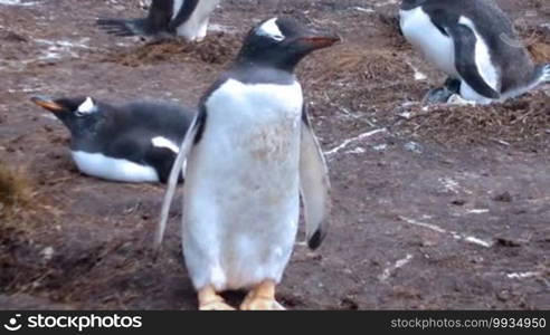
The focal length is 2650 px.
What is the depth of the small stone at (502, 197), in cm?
1028.2
